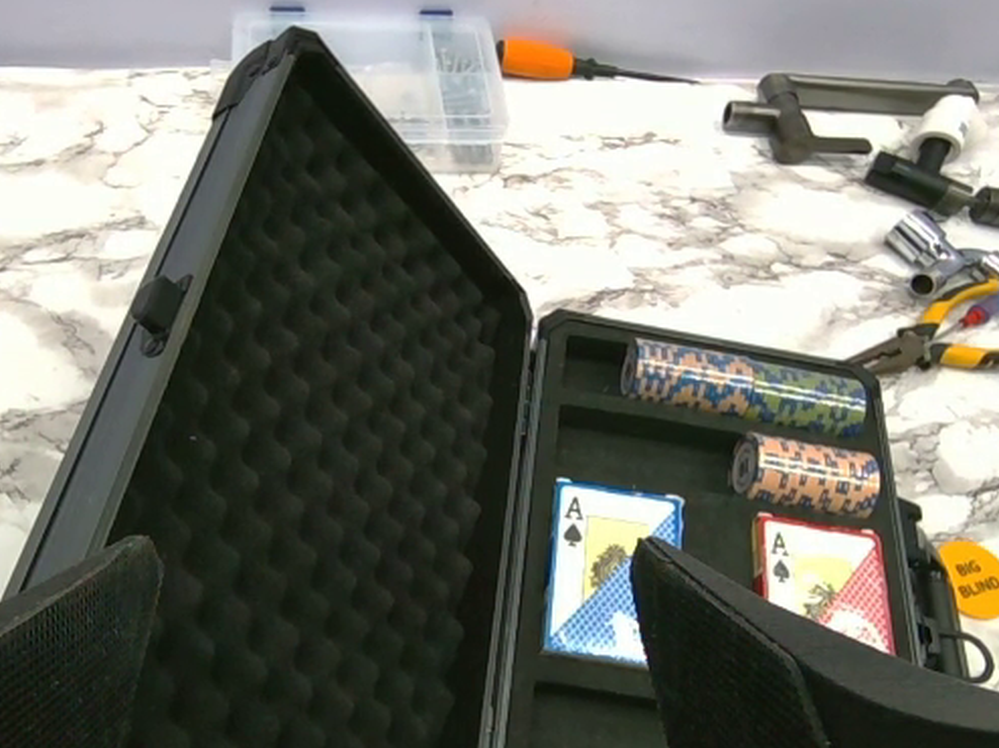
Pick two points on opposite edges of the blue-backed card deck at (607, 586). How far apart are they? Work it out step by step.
True span ≈ 8.8 cm
Opposite edges: (597, 658), (622, 490)
Span in pixels = sqrt((622 - 597)^2 + (658 - 490)^2) = 170 px
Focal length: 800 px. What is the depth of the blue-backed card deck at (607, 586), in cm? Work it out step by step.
Distance from the camera = focal length * true span / span in pixels = 800 * 8.8 / 170 = 41.4 cm
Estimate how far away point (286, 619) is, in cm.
31.1
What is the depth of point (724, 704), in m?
0.104
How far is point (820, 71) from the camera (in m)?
0.702
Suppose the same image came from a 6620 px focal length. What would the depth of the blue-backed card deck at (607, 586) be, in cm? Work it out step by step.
Distance from the camera = focal length * true span / span in pixels = 6620 * 8.8 / 170 = 342.7 cm
